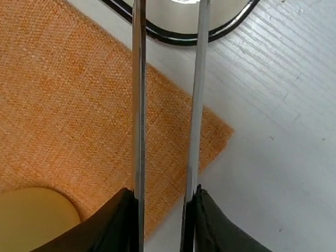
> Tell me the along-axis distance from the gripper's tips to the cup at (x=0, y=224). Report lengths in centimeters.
0.5 centimeters
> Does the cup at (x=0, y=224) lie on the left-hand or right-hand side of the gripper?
Left
